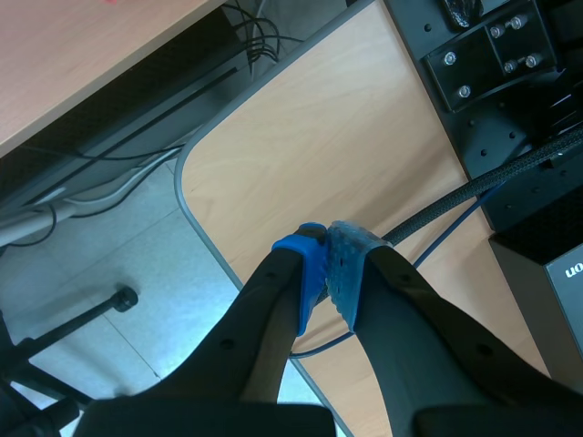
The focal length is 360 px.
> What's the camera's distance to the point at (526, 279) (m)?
approx. 0.324 m
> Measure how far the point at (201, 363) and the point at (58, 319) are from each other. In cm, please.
approx. 126.1 cm
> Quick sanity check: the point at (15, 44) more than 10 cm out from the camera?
yep
